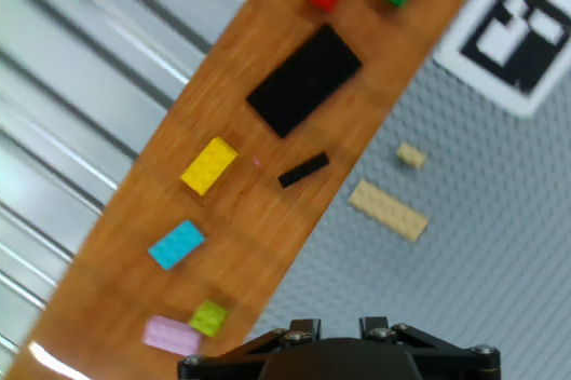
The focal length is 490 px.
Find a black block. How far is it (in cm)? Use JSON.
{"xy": [300, 84], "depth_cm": 28.2}
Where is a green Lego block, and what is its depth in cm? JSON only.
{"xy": [206, 320], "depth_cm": 31.0}
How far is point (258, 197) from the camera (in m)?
0.302
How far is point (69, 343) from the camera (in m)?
0.328
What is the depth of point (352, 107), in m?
0.289
